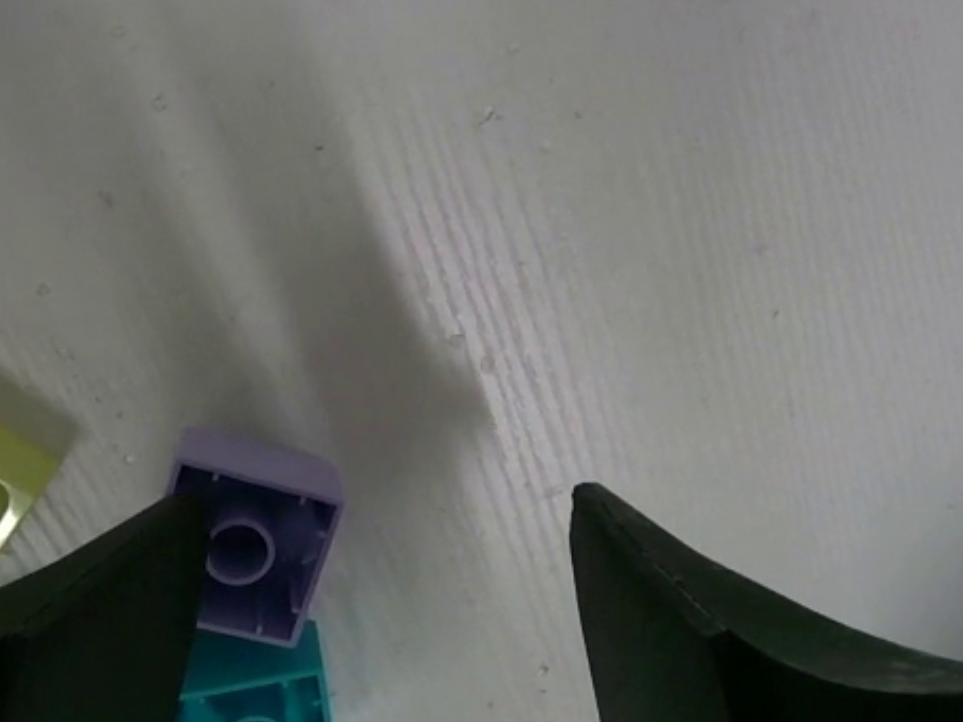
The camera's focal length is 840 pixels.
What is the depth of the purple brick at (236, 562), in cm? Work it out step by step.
Physical size: about 3.6 cm
Endpoints: (219, 630), (268, 446)
Size in the image = sqrt((268 - 219)^2 + (630 - 446)^2) = 190 px
Distance = focal length * physical size / size in the image = 840 * 3.6 / 190 = 15.9 cm
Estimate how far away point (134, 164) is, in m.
0.154
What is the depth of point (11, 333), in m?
0.158
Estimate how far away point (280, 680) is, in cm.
16.2
